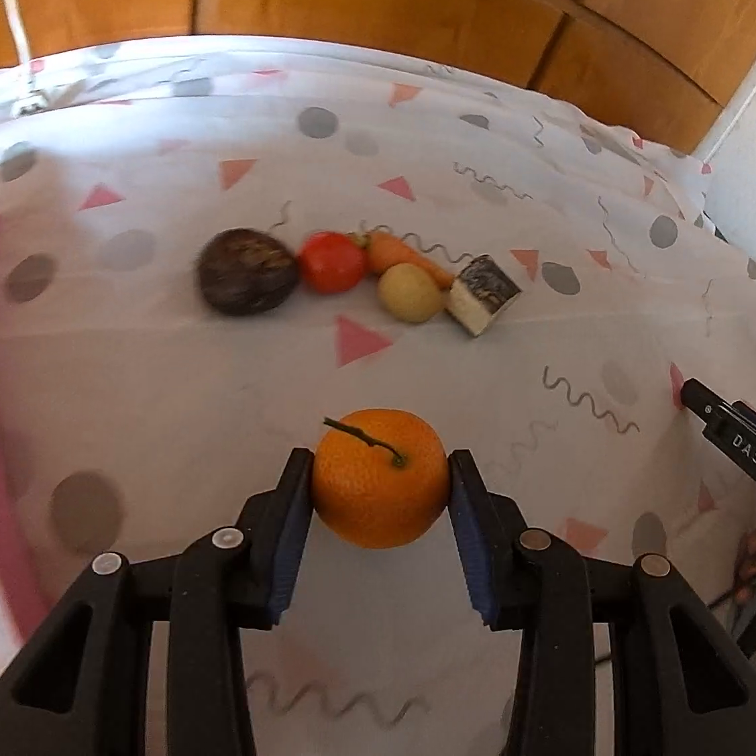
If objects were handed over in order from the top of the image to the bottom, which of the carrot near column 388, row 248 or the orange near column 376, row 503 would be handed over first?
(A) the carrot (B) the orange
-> (A)
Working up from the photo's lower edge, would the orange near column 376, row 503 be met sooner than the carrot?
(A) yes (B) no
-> (A)
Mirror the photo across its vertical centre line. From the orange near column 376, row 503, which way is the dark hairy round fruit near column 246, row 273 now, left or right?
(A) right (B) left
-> (A)
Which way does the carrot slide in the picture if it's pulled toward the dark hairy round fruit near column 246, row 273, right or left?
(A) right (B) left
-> (B)
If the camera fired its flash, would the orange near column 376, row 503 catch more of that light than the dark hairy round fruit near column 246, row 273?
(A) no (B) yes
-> (B)
